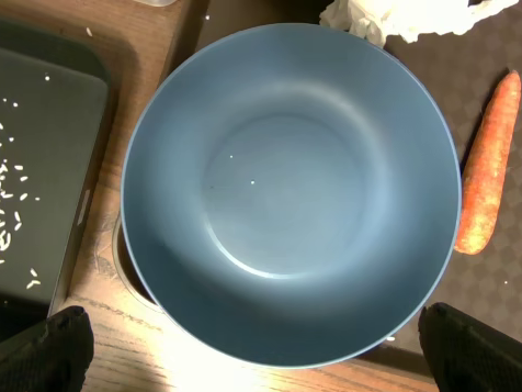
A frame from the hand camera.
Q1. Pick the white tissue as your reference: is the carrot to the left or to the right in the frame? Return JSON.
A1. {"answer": "right"}

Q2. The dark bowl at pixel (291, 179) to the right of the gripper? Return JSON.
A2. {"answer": true}

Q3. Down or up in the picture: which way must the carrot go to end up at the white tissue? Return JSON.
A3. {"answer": "up"}

